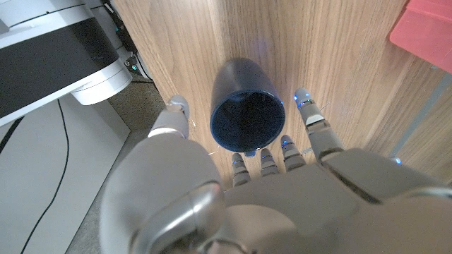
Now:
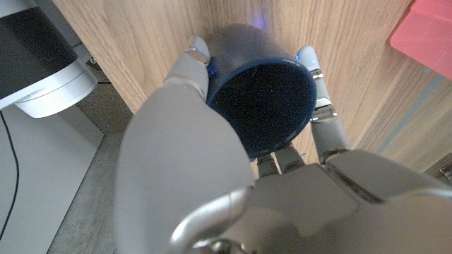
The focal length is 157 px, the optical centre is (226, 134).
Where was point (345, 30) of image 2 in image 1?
[344, 28]
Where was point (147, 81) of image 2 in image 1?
[175, 70]
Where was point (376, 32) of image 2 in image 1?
[375, 29]
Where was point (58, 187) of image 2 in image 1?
[91, 173]
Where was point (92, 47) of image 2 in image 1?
[137, 42]
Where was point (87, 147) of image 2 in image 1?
[116, 141]
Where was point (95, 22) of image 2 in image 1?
[142, 23]
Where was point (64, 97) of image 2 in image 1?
[107, 88]
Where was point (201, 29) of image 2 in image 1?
[219, 28]
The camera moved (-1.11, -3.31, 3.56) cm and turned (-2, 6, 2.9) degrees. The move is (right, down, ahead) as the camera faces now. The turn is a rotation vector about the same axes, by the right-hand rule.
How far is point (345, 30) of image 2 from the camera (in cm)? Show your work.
Match in image 1: (344, 28)
Lens distortion: small, but non-square pixels can throw off triangulation
Depth ≈ 18.2 cm
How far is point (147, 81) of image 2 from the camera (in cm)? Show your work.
Match in image 1: (175, 70)
Lens distortion: small, but non-square pixels can throw off triangulation
Depth ≈ 18.6 cm
